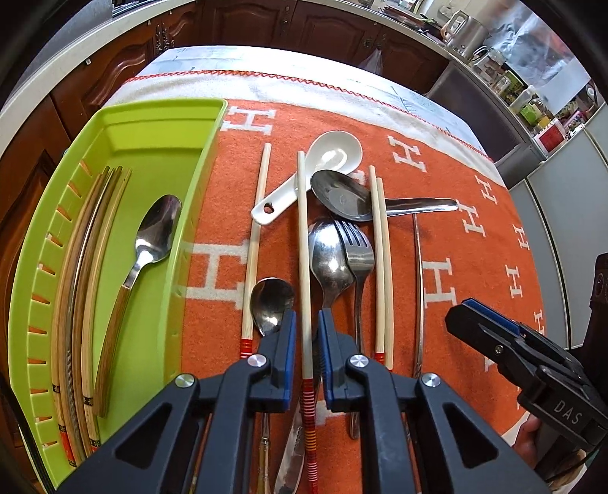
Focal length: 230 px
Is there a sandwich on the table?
No, there isn't one.
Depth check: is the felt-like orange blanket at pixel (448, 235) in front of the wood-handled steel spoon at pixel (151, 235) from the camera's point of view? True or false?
False
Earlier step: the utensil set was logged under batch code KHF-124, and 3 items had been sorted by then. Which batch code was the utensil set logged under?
The utensil set was logged under batch code KHF-124.
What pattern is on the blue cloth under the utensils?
The cloth is orange, with white H shapes.
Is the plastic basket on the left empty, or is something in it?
It has some chopsticks and a spoon in it.
